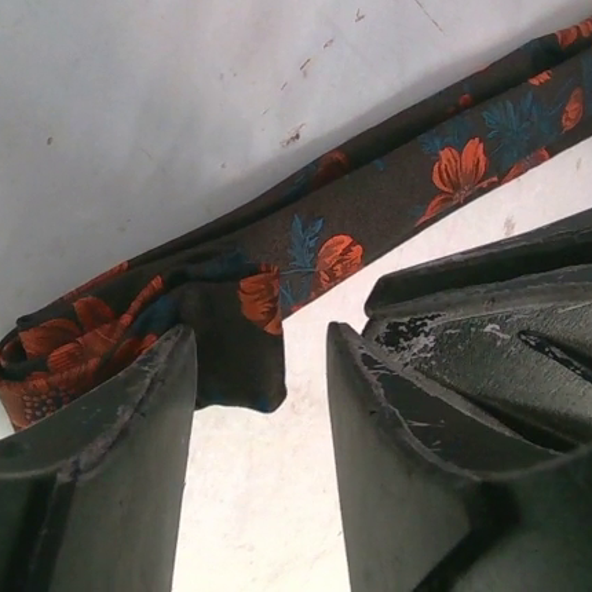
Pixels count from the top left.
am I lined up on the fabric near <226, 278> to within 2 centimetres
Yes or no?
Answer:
Yes
